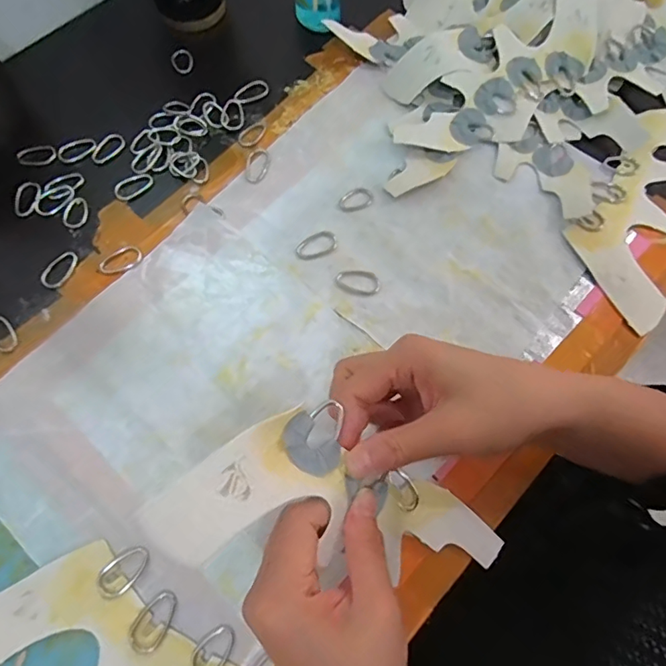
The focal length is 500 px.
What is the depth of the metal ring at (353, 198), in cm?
41.3
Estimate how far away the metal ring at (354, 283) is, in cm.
39.0
